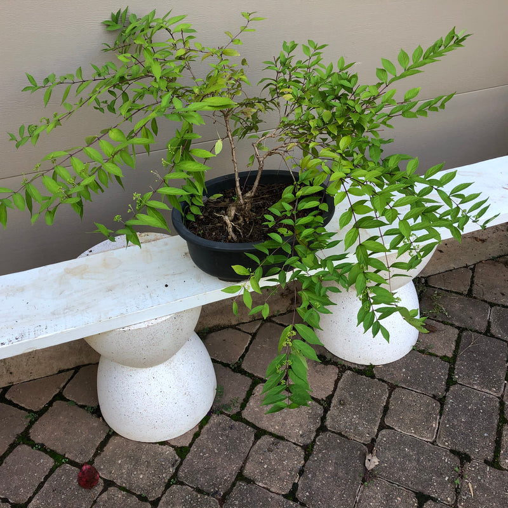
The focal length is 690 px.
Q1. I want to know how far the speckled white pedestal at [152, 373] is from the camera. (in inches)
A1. 60.1 inches

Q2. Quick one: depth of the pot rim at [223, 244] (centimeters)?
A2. 129.5 centimeters

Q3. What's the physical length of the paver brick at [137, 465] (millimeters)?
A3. 176 millimeters

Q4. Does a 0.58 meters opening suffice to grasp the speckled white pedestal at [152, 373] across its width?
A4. Yes

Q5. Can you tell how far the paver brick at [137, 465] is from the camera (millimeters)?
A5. 1555 millimeters

